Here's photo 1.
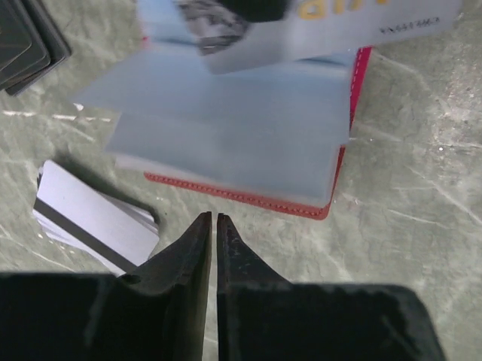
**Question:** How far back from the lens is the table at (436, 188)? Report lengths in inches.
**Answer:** 6.2

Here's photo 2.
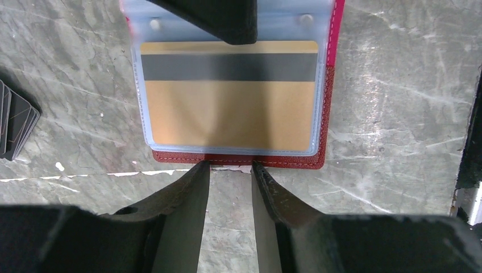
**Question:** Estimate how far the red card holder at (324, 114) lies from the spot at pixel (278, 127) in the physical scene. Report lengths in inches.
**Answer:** 1.0

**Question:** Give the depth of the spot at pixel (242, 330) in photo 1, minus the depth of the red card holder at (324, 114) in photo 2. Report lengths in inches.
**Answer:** -3.8

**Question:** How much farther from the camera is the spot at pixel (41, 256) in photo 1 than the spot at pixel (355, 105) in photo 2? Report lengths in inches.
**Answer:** 5.3

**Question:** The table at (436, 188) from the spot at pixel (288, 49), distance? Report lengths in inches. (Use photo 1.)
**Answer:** 4.0

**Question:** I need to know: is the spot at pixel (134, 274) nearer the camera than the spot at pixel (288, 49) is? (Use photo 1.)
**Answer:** yes

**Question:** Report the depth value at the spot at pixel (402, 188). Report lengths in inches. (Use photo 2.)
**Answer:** 5.7

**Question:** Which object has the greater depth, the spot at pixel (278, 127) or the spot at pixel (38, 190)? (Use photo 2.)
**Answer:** spot at pixel (38, 190)

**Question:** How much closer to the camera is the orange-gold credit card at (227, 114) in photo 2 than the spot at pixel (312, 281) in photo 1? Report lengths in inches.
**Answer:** 2.9

